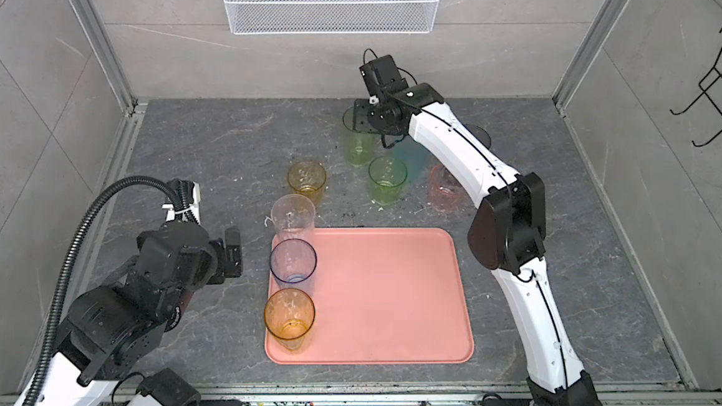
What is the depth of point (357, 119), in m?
0.909
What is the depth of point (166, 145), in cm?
113.9
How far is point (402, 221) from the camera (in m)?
0.998
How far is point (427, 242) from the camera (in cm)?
95.8
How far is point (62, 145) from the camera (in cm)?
96.6
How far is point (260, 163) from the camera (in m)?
1.103
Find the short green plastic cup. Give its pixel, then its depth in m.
(386, 176), 1.058 m
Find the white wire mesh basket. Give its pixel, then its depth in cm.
(270, 0), 96.0 cm
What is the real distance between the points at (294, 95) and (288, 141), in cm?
16.9
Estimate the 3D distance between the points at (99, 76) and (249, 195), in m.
0.499
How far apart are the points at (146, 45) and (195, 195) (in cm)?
66.9
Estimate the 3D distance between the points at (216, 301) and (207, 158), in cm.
35.4
